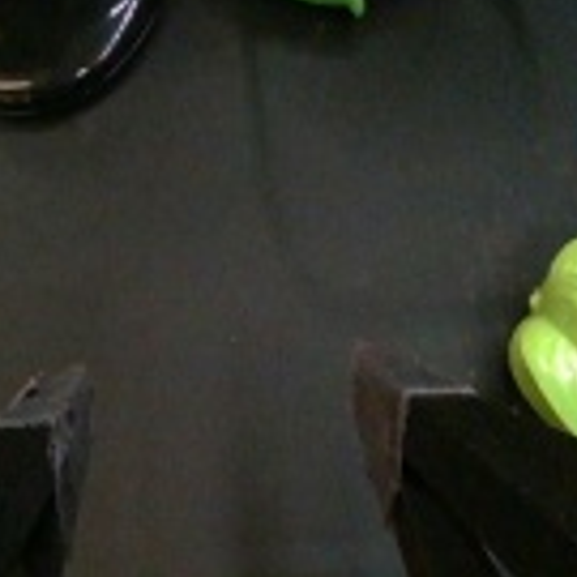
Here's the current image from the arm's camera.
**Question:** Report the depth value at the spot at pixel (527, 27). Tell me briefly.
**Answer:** 26.4 cm.

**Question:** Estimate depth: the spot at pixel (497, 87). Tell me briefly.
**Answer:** Maybe 25.8 cm.

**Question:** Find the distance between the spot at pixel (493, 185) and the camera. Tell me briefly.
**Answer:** Somewhere near 24.8 cm.

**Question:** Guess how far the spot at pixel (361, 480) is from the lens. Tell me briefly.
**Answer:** Around 22.2 cm.

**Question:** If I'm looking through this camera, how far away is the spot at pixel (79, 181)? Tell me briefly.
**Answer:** Roughly 25.3 cm from the viewpoint.

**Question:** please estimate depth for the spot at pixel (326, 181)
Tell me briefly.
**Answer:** 25.0 cm or so.

